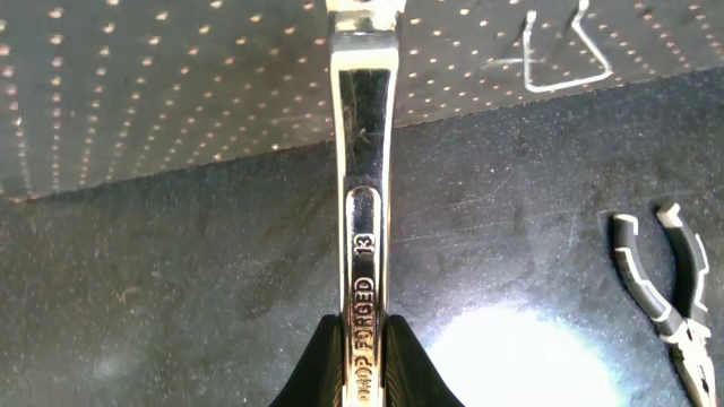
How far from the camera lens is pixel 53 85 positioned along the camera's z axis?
19.9cm

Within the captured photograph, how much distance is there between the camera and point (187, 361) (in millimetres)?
311

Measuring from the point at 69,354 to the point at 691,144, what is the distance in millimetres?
556

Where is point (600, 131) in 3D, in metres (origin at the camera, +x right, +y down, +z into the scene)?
(0.203, -0.060, 0.300)

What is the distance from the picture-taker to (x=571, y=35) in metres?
0.223

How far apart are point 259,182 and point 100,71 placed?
0.151 m

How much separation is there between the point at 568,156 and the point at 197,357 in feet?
1.161

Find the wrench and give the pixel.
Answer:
[362, 170]

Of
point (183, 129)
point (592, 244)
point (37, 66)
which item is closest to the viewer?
point (37, 66)

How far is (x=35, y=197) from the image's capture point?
0.350m

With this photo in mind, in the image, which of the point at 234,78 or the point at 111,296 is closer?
the point at 234,78

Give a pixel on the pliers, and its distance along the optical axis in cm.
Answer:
(684, 265), 27.9 cm

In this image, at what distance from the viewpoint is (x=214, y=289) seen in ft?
1.042

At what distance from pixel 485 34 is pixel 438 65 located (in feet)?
0.110

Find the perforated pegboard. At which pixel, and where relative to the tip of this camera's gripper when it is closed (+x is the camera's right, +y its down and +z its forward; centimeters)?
(171, 79), offset (-10.5, -10.7, 11.3)

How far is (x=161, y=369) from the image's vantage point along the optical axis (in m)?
0.313

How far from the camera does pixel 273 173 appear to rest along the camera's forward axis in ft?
1.072

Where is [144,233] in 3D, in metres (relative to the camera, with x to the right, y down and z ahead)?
(-0.191, 0.026, 0.332)

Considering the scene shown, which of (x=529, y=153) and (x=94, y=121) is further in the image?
(x=529, y=153)

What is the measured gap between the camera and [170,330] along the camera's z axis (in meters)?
0.317
